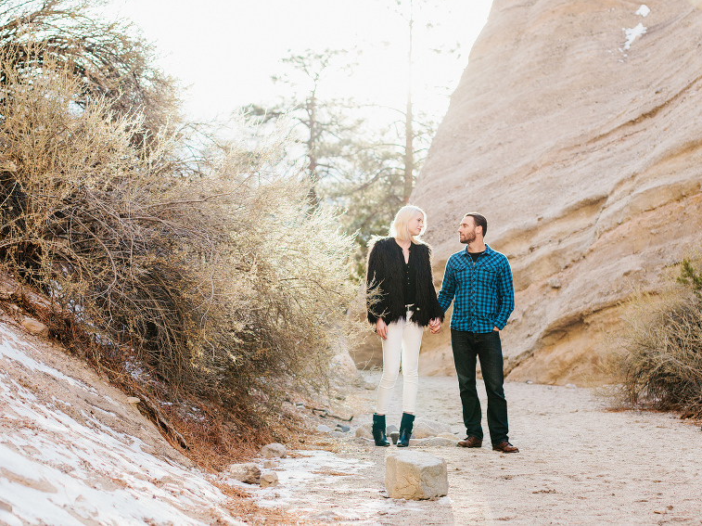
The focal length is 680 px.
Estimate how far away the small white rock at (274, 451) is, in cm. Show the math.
Opposite edges: (259, 452), (286, 450)
Physical size: about 20.1 cm
Size in pixels = sqrt((286 - 259)^2 + (452 - 450)^2) = 27 px
Distance from the camera = focal length * physical size / size in pixels = 680 * 20.1 / 27 = 506.2 cm
